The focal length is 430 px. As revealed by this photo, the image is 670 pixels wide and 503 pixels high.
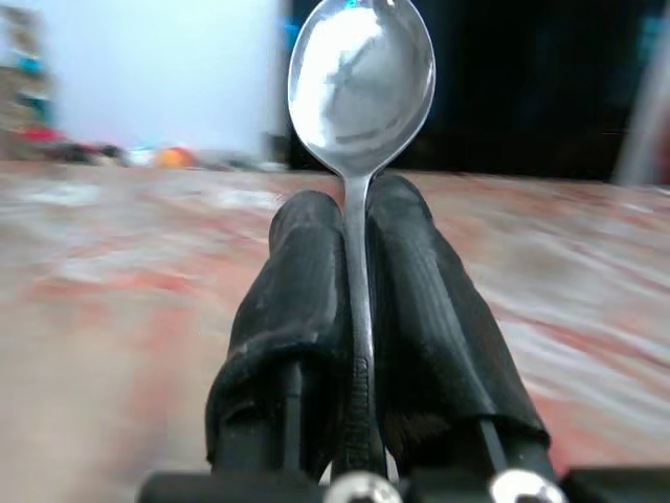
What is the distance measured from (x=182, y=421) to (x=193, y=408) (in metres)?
0.011

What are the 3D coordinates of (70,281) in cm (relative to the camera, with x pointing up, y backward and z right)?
(-3.0, -40.3, -25.1)

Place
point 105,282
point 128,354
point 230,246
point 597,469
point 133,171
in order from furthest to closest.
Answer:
point 133,171
point 230,246
point 105,282
point 128,354
point 597,469

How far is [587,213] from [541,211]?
0.349ft

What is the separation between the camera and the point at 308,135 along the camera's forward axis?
116 millimetres

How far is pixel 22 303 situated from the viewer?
361 millimetres

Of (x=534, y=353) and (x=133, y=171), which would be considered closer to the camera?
(x=534, y=353)

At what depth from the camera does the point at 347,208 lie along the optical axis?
10.1 cm

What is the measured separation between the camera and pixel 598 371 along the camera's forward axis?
29.7 cm

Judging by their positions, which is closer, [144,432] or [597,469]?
[597,469]

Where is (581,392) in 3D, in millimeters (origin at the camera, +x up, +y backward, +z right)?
(-94, -276, 166)

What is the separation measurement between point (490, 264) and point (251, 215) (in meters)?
0.343

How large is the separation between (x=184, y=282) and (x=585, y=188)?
891 millimetres

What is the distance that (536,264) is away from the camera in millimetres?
473

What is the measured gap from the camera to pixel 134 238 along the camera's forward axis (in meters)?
0.514

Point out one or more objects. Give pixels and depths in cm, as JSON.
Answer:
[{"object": "spoon", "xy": [361, 73], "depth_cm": 11.4}]

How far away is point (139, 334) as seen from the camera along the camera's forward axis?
32.7 centimetres

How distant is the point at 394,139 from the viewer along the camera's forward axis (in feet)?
0.362
